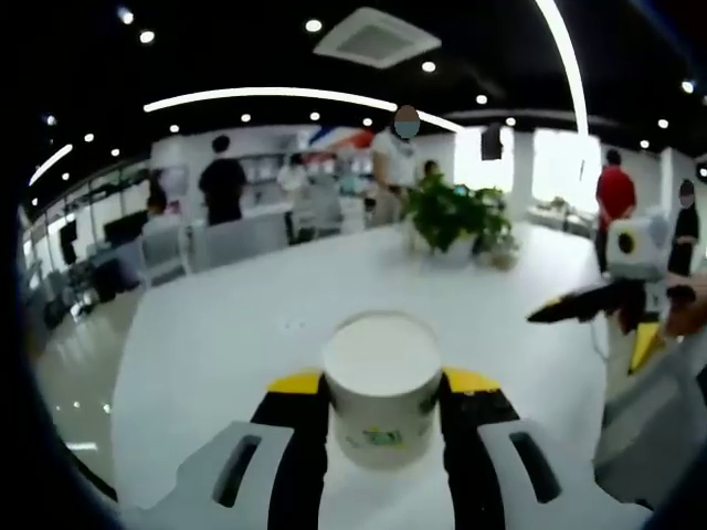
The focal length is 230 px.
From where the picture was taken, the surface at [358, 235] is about 1.25 m away.
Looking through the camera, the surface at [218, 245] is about 0.87 m away.
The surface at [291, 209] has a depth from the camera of 2.69 m.
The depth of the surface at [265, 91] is 2.31 m.
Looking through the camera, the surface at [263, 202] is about 4.39 m away.
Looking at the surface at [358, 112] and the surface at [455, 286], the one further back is the surface at [358, 112].
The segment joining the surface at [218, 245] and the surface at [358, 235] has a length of 0.72 m.
